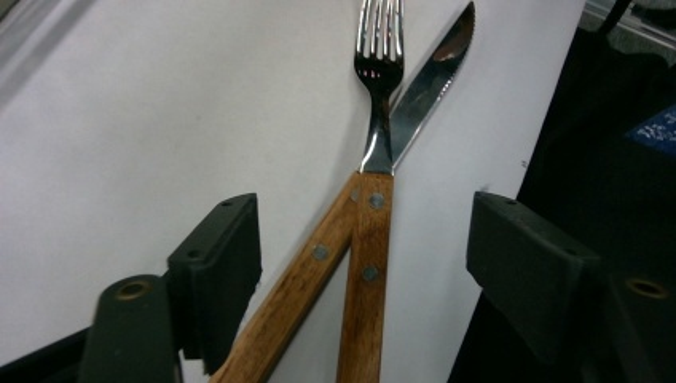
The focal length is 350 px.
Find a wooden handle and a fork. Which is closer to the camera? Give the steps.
Wooden handle: pixel (367, 272), depth ≈ 12.7 cm
Fork: pixel (378, 59), depth ≈ 16.5 cm
Compare the depths: 12.7 < 16.5
Closer: wooden handle
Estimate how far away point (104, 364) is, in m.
0.05
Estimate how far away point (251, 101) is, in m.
0.16
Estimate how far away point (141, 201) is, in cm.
14.3
